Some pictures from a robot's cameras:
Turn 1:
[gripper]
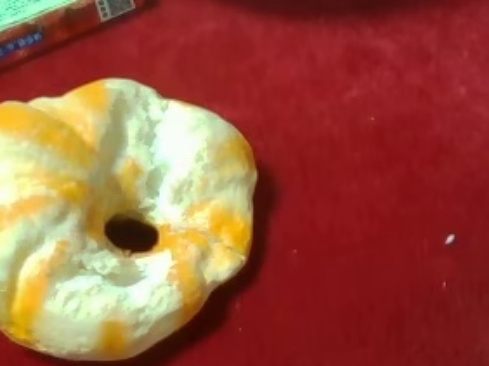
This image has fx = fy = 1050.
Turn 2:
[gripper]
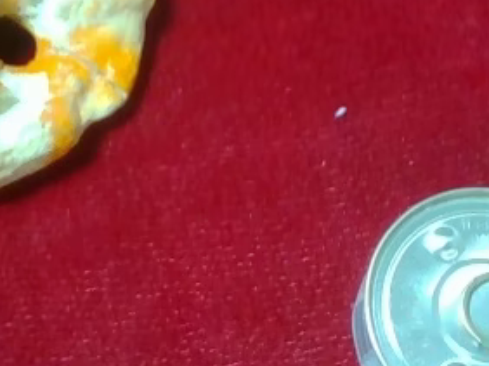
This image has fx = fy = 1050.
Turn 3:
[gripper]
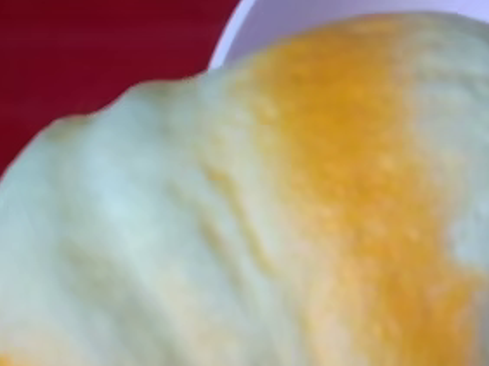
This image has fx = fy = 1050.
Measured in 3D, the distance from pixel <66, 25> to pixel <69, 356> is 9.4 in.
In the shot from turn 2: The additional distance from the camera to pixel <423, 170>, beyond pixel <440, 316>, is 1.9 in.
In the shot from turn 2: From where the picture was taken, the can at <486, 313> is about 11.0 in away.
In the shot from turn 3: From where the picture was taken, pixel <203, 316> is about 3.6 in away.
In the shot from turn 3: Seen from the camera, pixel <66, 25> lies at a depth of 12.5 in.
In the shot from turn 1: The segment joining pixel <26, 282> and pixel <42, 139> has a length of 1.9 in.
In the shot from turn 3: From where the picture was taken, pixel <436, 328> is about 3.6 in away.
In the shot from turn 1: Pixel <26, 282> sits 12.7 in from the camera.
